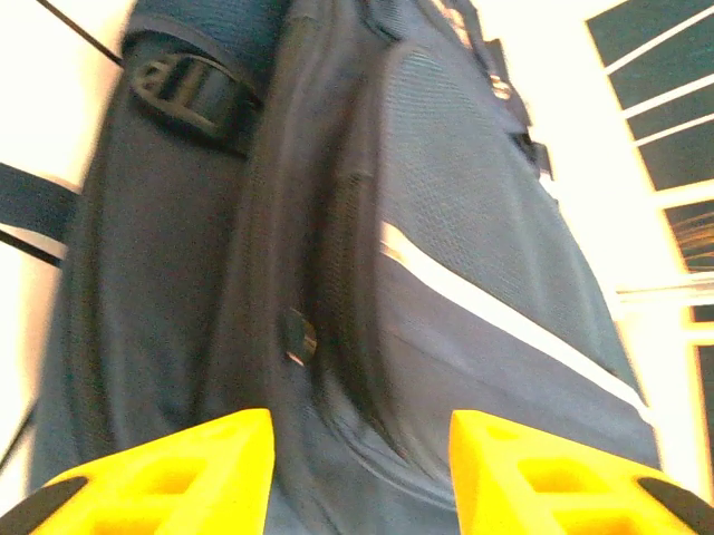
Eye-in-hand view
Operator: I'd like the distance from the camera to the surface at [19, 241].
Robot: ~172 mm
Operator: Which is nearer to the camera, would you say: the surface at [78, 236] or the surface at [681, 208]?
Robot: the surface at [78, 236]
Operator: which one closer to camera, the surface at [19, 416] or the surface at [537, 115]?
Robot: the surface at [19, 416]
